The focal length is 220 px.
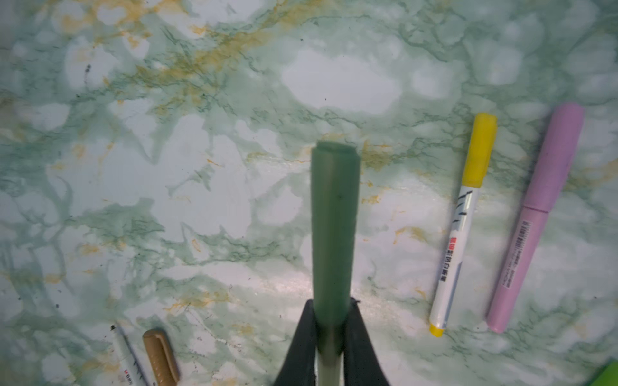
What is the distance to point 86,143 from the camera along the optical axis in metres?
0.201

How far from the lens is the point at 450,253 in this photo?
14.1 cm

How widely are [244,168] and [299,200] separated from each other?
0.051m

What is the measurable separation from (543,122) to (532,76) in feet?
0.088

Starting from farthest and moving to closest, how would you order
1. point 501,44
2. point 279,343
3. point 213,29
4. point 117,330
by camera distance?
1. point 117,330
2. point 279,343
3. point 213,29
4. point 501,44

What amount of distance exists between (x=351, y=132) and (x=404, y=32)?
67 millimetres

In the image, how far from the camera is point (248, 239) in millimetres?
179

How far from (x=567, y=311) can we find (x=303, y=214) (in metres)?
0.185

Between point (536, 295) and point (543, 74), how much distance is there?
5.19 inches

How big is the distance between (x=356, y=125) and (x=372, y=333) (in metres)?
0.148

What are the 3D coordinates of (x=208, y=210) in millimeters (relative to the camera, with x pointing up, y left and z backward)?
(-19, 101, -184)

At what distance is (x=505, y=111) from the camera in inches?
5.28

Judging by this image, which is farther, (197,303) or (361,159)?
(197,303)

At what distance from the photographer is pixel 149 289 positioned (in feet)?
0.678

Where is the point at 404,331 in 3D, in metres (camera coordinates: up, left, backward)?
(-0.101, -0.058, -0.162)

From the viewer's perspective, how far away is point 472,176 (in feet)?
0.435

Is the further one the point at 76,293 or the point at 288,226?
the point at 76,293

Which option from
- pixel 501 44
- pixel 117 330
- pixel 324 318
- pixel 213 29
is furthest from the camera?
pixel 117 330

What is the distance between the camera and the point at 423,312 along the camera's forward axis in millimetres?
158

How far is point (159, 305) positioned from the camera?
206mm

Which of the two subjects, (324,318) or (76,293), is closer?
(324,318)

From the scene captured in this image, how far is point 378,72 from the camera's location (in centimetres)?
14.5

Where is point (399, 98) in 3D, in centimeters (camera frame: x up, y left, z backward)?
(5.6, -4.9, -14.5)
